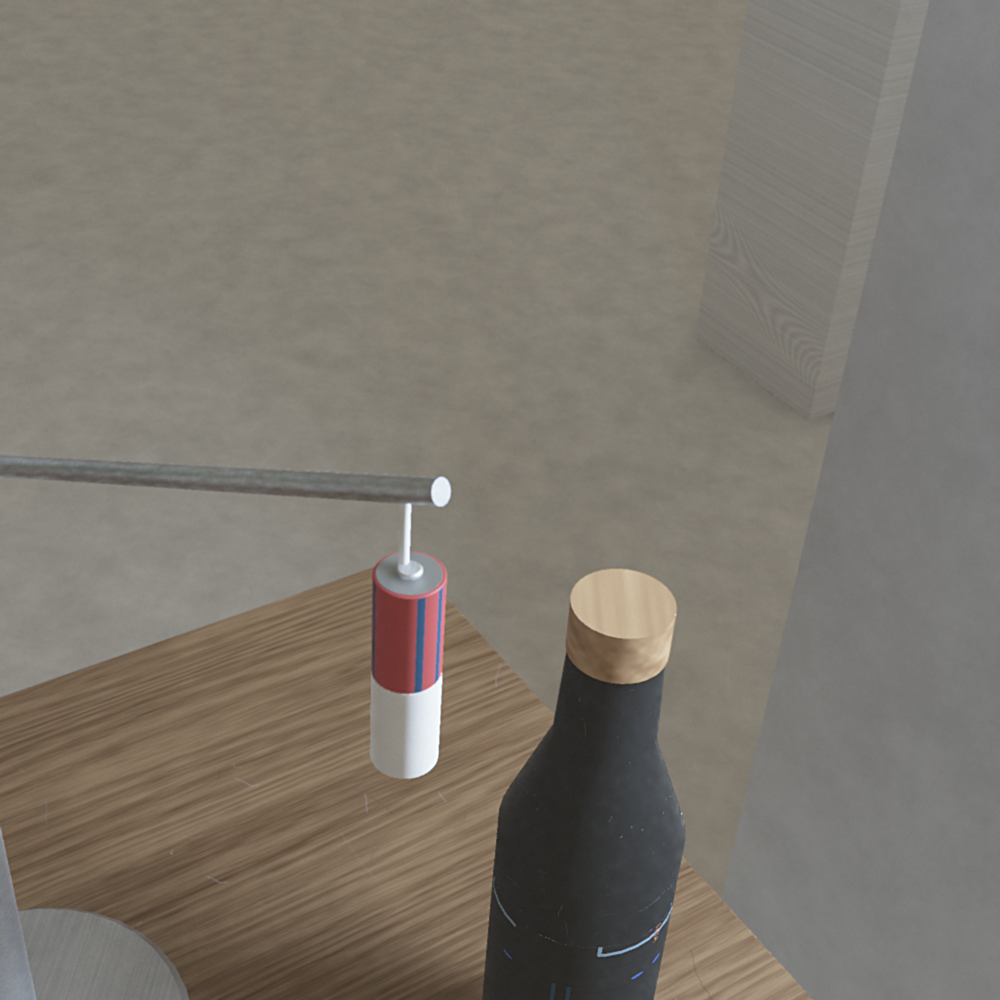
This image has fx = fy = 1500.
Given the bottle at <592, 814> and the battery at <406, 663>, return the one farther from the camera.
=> the bottle
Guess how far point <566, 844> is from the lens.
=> 0.45m
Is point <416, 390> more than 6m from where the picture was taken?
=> nope
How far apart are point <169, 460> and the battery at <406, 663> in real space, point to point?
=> 2.08m
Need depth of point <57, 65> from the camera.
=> 3.55m
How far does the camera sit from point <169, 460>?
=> 2.31m
